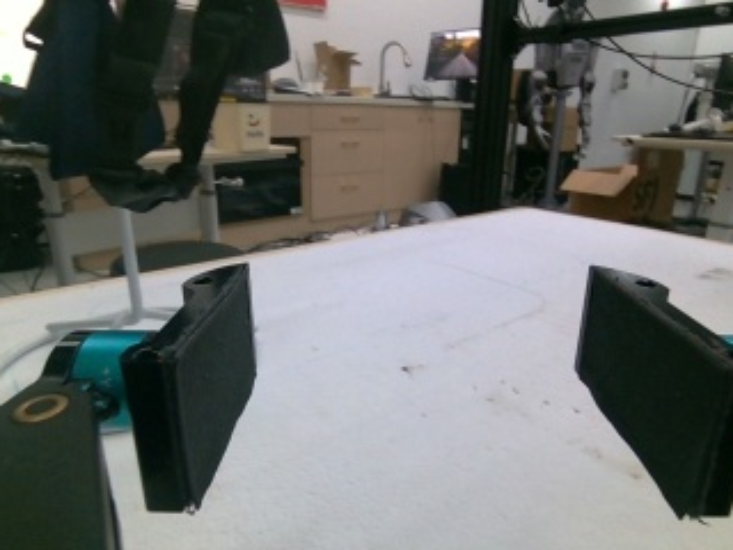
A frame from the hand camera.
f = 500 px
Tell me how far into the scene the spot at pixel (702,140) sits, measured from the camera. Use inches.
Around 70.5 in.

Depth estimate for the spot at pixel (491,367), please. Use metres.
Somewhere near 0.278 m.

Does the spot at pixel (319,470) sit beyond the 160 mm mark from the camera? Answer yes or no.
Yes

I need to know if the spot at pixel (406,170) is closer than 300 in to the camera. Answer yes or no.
Yes

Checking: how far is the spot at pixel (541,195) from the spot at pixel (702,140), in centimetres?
Around 185.0 cm.

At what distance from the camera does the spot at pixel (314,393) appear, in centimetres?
I'd say 25.1 cm.

